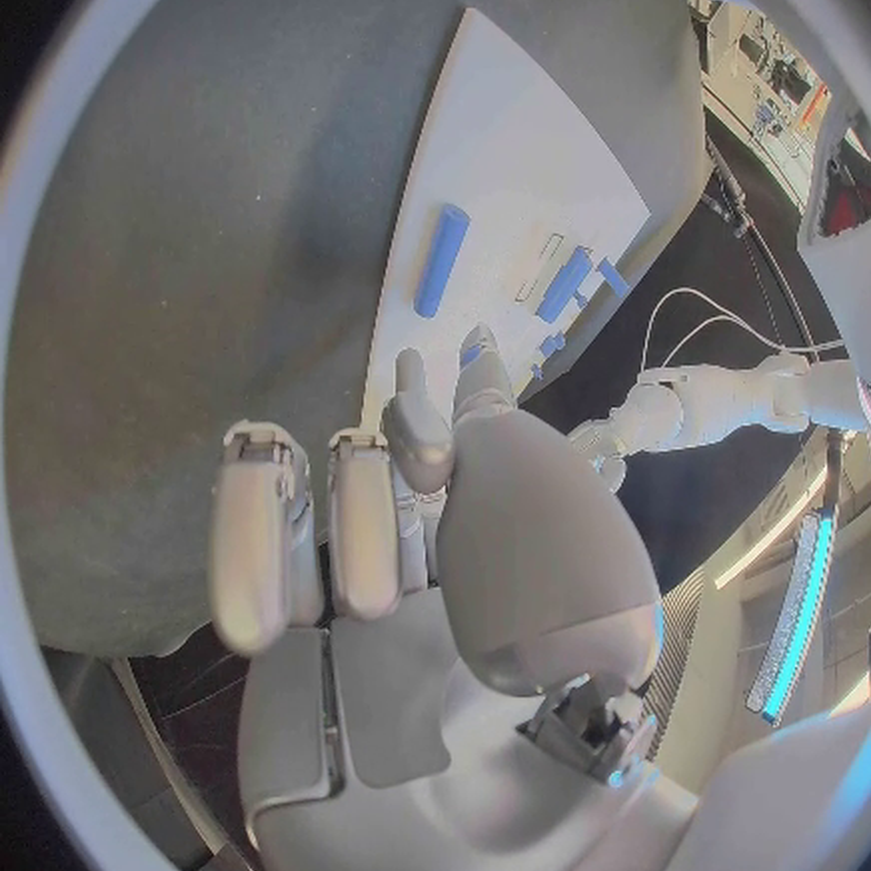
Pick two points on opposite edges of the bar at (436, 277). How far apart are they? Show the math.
Actual size ≈ 5.0 cm
Endpoints: (425, 317), (457, 208)
Size in pixels = √((457 − 425)² + (317 − 208)²) = 114 px
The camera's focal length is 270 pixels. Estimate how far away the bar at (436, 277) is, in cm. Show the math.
Depth = focal length × actual size ÷ size in pixels = 270 × 5.0 ÷ 114 = 11.8 cm
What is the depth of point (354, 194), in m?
0.085
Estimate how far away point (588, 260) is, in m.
0.203
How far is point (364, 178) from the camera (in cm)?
8.2
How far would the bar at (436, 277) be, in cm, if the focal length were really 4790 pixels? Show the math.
Depth = focal length × actual size ÷ size in pixels = 4790 × 5.0 ÷ 114 = 210.1 cm
